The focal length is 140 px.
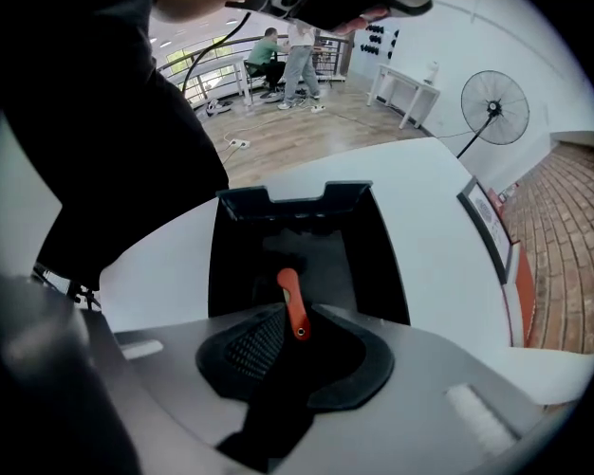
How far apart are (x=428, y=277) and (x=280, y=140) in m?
1.435

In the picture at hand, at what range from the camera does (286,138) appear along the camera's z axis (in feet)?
3.855

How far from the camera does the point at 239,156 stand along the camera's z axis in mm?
1079

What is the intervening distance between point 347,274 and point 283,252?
72 millimetres

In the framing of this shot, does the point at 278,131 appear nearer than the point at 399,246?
No

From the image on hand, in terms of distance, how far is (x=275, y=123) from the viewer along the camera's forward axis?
127.0cm

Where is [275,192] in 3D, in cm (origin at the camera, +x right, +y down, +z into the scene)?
(-2.6, -5.4, 16.6)

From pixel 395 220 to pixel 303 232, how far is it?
0.377ft

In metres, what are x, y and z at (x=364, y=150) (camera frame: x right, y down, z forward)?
(0.112, -0.144, 0.199)

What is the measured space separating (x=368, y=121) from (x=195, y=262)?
2.239 metres

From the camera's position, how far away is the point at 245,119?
1.306 m

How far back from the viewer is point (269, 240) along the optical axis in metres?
0.157

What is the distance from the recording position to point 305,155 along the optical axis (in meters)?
1.105

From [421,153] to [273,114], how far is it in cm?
179.5

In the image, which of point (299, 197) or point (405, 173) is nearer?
point (299, 197)

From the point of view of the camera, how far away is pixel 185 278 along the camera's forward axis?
0.454 ft

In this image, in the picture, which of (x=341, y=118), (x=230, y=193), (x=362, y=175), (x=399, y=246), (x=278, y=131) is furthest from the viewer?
(x=341, y=118)

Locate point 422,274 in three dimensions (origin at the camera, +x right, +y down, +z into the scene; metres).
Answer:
(0.145, 0.044, 0.130)

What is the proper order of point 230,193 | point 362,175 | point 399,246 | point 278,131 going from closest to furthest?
point 230,193 < point 399,246 < point 362,175 < point 278,131

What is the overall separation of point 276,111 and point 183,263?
1.992 m

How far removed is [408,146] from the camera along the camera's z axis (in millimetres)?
212

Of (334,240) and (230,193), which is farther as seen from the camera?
(334,240)

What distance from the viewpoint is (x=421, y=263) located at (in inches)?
5.29
